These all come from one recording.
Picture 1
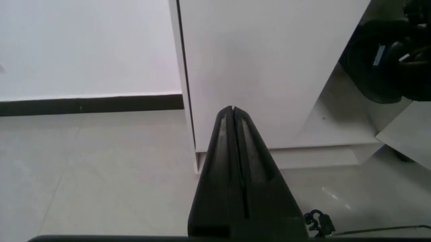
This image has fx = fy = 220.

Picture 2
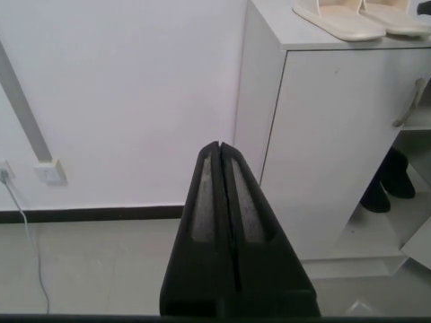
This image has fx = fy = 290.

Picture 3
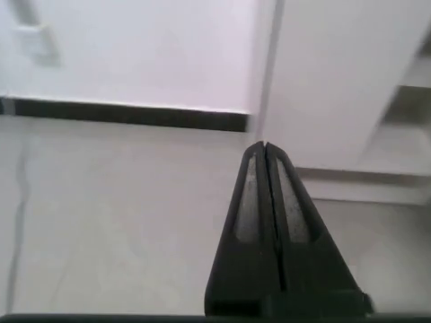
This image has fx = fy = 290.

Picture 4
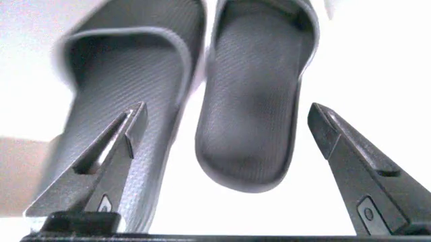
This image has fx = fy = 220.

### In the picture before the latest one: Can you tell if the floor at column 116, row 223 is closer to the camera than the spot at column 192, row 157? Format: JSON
{"result": true}

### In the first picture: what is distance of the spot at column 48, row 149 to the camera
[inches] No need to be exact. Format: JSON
{"result_in": 22}

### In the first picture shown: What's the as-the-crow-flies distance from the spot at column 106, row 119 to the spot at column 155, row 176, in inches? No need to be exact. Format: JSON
{"result_in": 9}

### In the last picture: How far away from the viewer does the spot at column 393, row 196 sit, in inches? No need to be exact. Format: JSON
{"result_in": 3}

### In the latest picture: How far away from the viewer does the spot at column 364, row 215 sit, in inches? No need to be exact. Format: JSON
{"result_in": 3}

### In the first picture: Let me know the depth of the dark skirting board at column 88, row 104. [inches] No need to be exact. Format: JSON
{"result_in": 23}

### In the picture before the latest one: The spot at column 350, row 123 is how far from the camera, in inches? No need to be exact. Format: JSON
{"result_in": 19}

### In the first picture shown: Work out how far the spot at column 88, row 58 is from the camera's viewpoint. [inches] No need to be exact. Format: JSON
{"result_in": 20}

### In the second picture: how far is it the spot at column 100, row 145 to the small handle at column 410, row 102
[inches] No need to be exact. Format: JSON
{"result_in": 24}

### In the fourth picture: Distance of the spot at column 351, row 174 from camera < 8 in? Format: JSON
{"result": true}

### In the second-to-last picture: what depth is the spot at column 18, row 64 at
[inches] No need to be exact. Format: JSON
{"result_in": 27}

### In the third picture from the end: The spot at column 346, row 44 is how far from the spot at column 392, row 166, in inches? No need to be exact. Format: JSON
{"result_in": 17}

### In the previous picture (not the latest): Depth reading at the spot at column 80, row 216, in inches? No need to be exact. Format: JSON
{"result_in": 25}

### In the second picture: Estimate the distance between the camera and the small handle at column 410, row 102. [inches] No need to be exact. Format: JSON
{"result_in": 17}

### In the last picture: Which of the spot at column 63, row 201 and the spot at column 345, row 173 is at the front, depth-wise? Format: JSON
{"result": "spot at column 63, row 201"}

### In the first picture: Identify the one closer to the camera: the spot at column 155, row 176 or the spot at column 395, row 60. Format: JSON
{"result": "spot at column 395, row 60"}

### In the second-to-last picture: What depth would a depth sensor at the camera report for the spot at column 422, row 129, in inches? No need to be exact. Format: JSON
{"result_in": 24}

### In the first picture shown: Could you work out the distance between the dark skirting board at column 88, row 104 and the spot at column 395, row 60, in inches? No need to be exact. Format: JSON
{"result_in": 26}

